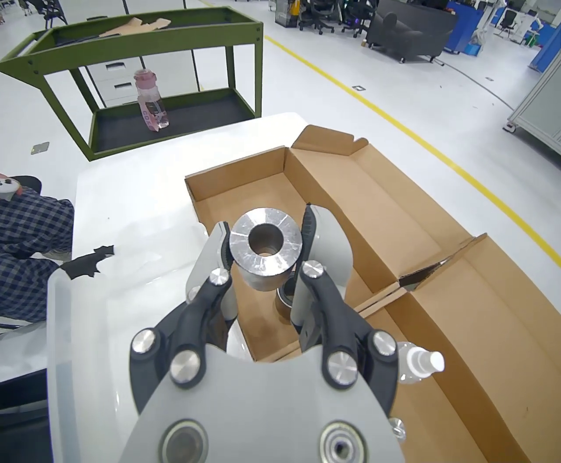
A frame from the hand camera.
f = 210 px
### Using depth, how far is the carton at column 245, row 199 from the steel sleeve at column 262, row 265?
13.0 inches

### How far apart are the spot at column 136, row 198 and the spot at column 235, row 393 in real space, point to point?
18.8 inches

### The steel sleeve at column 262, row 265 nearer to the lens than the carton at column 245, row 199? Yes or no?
Yes

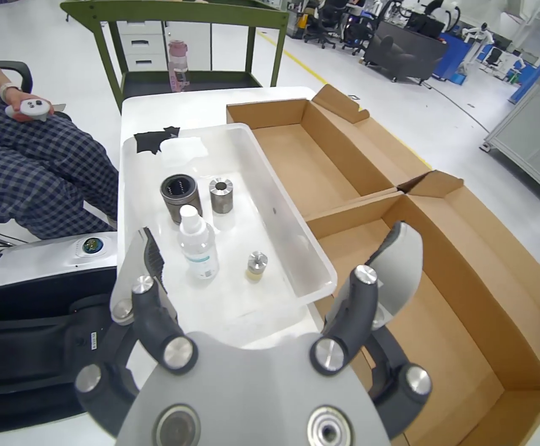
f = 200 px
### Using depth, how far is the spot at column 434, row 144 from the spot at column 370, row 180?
84.9 inches

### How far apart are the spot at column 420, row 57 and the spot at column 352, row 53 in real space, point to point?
53.6 inches

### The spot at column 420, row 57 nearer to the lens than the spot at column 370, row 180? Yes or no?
No

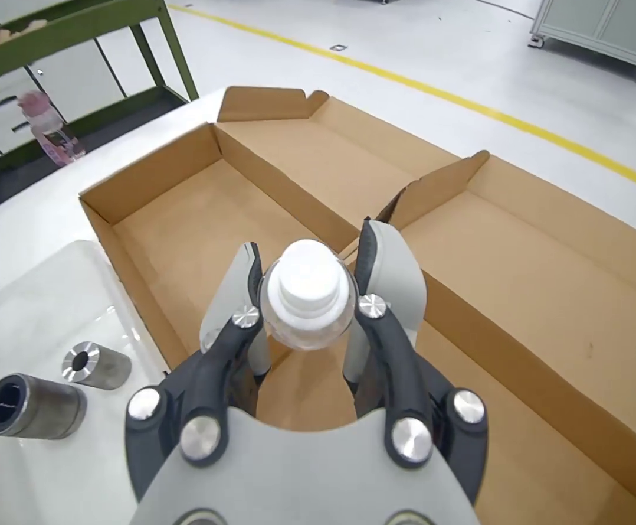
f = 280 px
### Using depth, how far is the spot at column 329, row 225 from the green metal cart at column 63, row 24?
28.8 inches

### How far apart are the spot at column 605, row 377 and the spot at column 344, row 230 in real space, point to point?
9.9 inches

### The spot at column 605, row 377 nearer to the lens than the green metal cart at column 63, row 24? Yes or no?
Yes

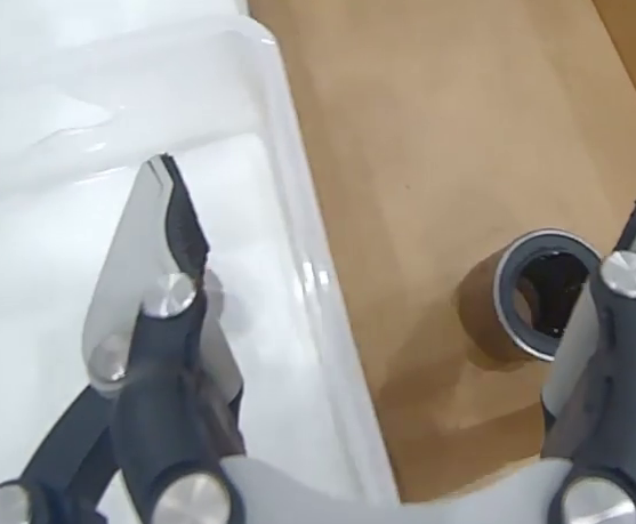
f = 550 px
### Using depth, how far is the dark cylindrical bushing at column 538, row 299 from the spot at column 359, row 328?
3.4 inches

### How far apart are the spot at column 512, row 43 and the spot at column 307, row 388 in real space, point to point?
8.5 inches

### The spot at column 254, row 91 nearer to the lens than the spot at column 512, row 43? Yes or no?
Yes

